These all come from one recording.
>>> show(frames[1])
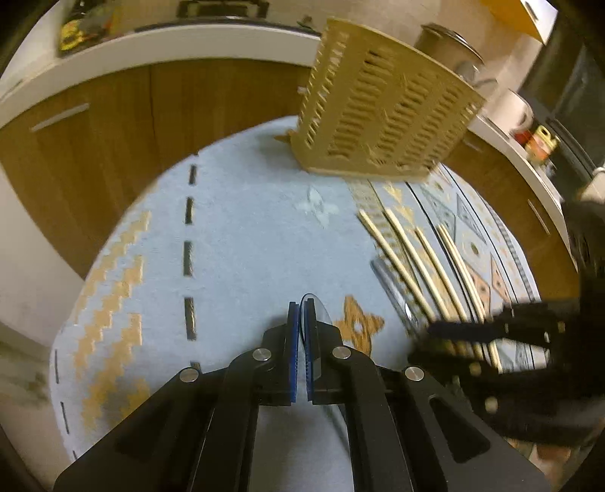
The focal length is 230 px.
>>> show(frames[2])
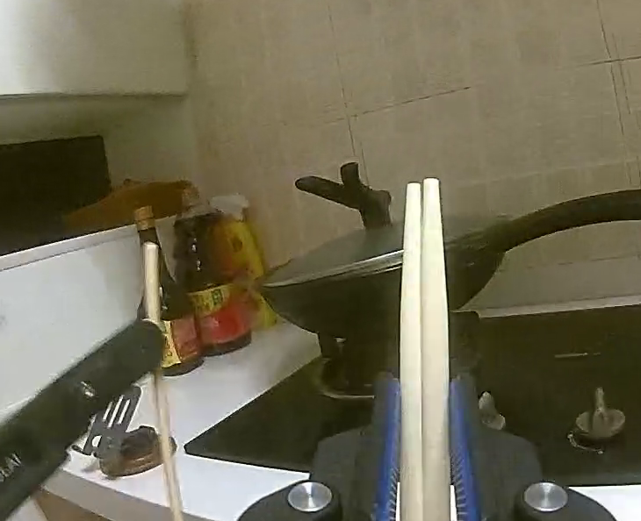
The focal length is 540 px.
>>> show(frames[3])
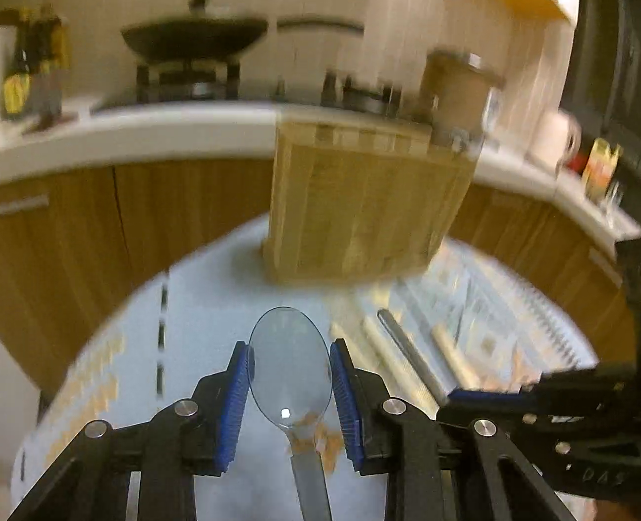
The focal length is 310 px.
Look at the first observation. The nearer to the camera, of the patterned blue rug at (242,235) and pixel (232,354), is pixel (232,354).
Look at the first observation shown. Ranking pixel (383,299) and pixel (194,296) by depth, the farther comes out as pixel (383,299).
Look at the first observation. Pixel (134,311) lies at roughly 11.4 cm from the camera.
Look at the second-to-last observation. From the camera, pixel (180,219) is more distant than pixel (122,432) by 41.2 cm.
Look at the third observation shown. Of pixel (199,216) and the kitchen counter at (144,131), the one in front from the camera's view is the kitchen counter at (144,131).
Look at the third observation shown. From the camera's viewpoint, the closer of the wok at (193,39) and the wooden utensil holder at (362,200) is the wooden utensil holder.
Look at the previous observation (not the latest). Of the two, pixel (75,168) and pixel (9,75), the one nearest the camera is pixel (9,75).
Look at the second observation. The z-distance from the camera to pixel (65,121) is 101.2 cm.
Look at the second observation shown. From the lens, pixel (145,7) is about 98.0 cm away.
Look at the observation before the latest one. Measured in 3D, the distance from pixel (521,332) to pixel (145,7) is 93.0 cm.
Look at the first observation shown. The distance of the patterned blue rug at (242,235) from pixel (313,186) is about 8.2 cm.
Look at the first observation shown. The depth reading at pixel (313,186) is 20.4 cm.
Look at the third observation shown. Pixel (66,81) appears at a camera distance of 52.4 cm.
